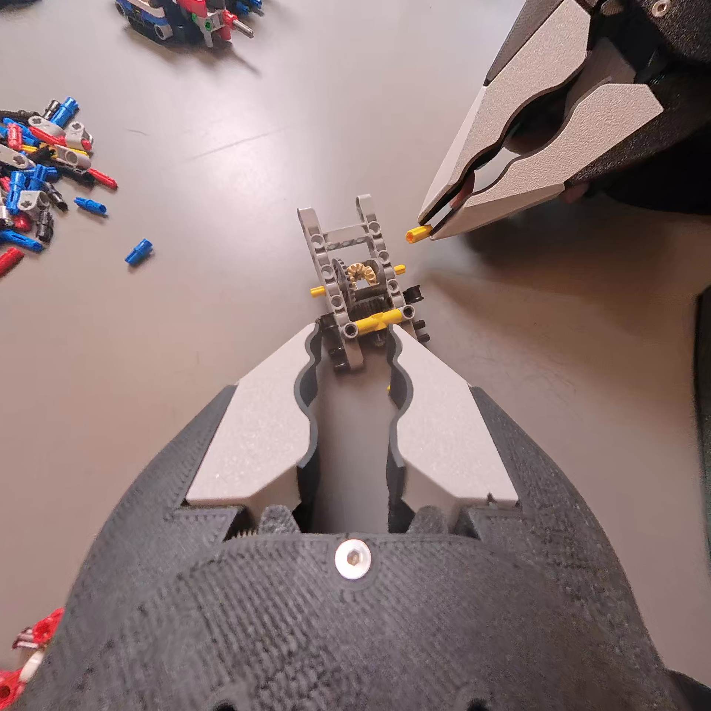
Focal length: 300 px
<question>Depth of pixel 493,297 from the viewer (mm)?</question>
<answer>about 189 millimeters</answer>
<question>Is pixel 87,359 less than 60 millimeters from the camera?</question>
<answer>no</answer>
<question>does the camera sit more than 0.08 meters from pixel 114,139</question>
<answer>yes</answer>
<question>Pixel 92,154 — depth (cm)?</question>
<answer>about 17.6 centimeters</answer>
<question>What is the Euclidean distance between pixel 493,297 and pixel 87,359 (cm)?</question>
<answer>about 22.4 centimeters</answer>
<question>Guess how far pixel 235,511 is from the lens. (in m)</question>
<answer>about 0.061 meters</answer>
